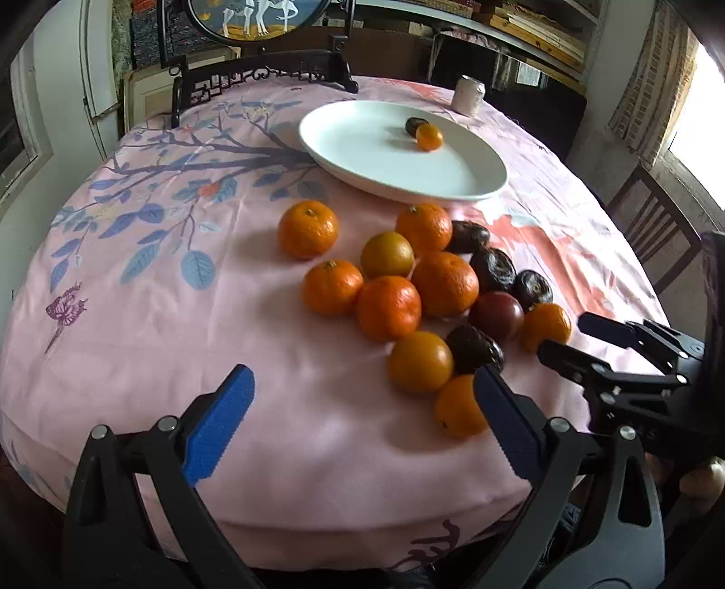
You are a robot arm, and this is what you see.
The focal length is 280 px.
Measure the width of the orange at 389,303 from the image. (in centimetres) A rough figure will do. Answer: approx. 4 cm
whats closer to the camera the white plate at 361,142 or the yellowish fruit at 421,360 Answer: the yellowish fruit
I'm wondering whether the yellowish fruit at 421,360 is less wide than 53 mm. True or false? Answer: true
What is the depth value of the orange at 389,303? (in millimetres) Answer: approx. 154 mm
